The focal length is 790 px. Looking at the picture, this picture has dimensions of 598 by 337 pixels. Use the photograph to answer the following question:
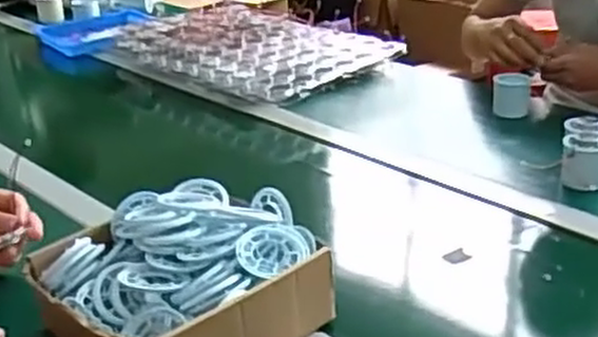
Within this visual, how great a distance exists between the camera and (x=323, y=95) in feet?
4.292

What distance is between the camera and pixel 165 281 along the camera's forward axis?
2.228ft

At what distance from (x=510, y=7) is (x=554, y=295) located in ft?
1.708

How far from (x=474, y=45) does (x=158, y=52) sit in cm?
54.7

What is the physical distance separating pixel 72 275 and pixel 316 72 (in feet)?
2.146

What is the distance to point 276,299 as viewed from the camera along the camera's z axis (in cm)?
63.9

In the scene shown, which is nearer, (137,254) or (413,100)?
(137,254)

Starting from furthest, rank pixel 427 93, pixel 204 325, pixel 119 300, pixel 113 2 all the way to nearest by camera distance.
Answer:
pixel 113 2, pixel 427 93, pixel 119 300, pixel 204 325

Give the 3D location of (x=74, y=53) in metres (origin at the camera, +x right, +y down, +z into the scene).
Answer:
(-0.446, -0.228, 1.643)

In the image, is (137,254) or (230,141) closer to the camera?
(137,254)

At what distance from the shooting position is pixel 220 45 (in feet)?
4.679

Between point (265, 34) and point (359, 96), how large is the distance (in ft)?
0.822

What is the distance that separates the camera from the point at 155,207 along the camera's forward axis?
0.737m

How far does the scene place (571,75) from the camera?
1169 mm

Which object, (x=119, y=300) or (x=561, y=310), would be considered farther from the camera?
(x=561, y=310)

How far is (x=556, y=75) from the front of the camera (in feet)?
3.877

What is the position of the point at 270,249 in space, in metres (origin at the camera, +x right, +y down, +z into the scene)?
(-0.024, 0.071, 0.690)

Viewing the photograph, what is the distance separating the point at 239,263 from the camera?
0.666 metres

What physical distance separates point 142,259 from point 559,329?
93.4cm

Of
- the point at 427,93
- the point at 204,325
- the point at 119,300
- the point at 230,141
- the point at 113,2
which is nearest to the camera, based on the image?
the point at 204,325

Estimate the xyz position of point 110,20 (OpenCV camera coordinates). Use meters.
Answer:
(-0.418, -0.328, 1.831)

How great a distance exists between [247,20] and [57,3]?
2.025 feet

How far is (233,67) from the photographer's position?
1327 mm
